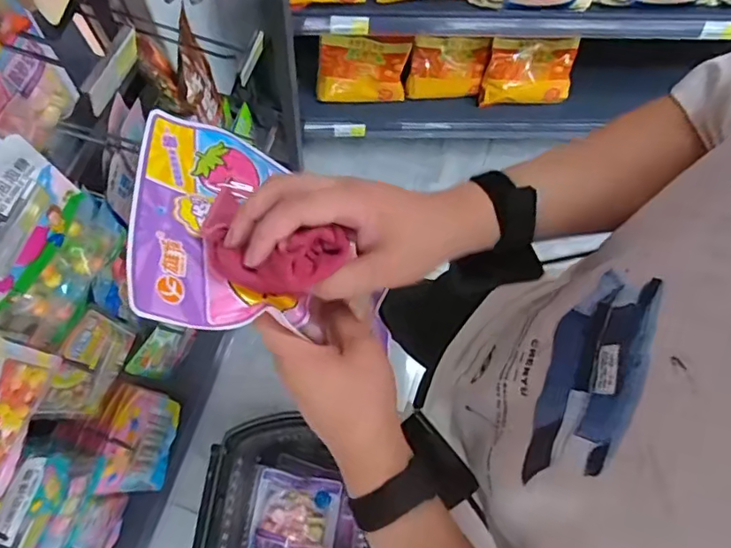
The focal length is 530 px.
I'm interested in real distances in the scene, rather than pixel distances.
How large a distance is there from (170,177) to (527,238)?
0.867 ft

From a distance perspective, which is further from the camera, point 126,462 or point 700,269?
point 126,462

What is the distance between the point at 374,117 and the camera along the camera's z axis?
1.434 m

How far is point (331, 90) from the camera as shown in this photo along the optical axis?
4.567 feet

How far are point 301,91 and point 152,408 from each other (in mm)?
855

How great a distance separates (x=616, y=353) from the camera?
28.1 cm

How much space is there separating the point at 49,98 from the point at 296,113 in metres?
0.806

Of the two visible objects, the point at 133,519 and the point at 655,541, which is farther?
the point at 133,519

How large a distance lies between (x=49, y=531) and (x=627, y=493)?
83.1 centimetres

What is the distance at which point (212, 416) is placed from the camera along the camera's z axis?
4.353 ft

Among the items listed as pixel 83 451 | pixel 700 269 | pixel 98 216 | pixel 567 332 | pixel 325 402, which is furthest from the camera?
pixel 83 451

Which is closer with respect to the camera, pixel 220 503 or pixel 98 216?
pixel 98 216

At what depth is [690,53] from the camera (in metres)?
1.418

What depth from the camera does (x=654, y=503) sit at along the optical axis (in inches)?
8.64

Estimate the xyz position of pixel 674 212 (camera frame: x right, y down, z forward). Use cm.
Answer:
(16.8, -3.4, 29.9)

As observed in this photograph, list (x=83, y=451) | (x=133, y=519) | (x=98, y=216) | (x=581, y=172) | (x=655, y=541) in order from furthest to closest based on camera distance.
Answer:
(x=133, y=519)
(x=83, y=451)
(x=98, y=216)
(x=581, y=172)
(x=655, y=541)

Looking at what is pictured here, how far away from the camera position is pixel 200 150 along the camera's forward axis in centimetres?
41.0

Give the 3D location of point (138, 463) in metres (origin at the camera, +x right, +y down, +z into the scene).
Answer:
(-0.456, 0.377, 1.063)

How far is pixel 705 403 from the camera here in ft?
0.710

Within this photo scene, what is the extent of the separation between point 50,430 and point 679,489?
96.9 centimetres

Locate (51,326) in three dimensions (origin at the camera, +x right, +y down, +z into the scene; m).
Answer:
(-0.382, 0.063, 0.633)

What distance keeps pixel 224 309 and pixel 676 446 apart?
9.70 inches

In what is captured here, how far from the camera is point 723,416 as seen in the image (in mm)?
208
